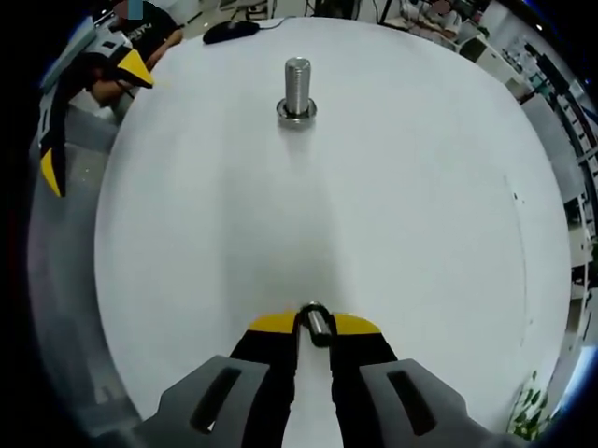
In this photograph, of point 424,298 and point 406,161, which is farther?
point 406,161

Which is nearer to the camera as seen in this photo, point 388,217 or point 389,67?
point 388,217

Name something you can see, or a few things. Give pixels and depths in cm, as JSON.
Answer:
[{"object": "small bolt", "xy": [315, 319], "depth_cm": 12.1}]

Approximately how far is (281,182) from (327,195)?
0.123ft

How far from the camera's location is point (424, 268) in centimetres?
14.4

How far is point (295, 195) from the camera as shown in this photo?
151 mm

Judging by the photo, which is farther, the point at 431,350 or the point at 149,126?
the point at 149,126

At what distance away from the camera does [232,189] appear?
0.492 feet

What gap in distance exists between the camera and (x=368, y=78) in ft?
0.625

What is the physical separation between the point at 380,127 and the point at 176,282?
0.772 feet

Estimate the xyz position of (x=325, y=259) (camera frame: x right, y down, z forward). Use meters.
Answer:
(0.014, 0.022, 0.142)

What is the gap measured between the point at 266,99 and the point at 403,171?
0.155 m

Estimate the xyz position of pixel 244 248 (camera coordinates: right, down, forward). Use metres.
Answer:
(-0.046, 0.015, 0.141)

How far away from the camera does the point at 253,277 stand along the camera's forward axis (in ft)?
0.448

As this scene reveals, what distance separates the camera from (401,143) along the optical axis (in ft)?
0.554

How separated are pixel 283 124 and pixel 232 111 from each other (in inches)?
2.36

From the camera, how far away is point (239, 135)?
161 millimetres

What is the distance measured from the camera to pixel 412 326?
0.436 feet
